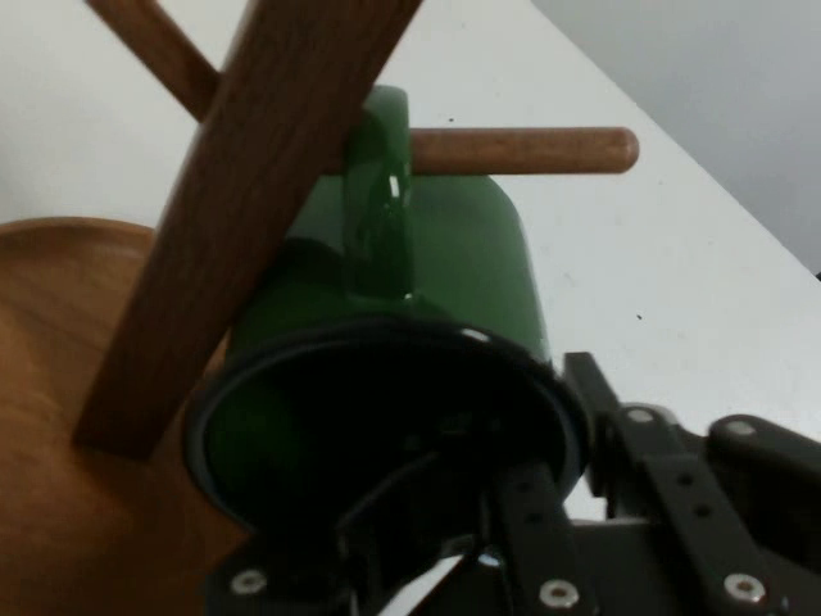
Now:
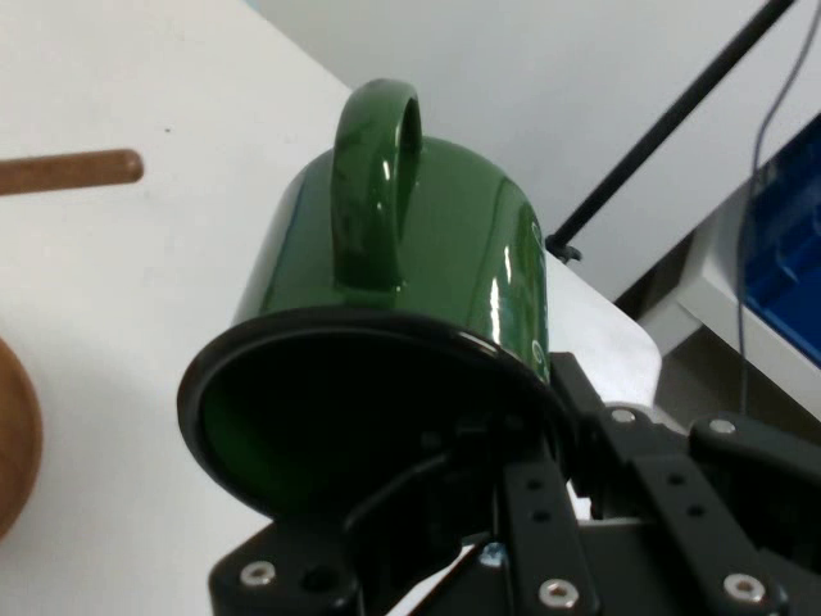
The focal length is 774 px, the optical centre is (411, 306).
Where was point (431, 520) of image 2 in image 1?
moved
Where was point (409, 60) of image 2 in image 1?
[658, 66]
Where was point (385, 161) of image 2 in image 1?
moved
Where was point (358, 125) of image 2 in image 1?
moved
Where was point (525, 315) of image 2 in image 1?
moved
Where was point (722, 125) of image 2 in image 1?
out of view
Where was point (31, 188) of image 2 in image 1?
[496, 168]
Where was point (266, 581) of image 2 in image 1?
on the gripper
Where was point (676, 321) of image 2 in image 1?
out of view
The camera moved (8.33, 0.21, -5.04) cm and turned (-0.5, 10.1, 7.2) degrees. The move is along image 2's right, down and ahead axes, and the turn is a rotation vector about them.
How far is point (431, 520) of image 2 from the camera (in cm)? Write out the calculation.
In image 1: it moved, so can't triangulate
Depth: about 14.3 cm
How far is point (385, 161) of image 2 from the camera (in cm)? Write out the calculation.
In image 1: it moved, so can't triangulate
Depth: about 14.3 cm
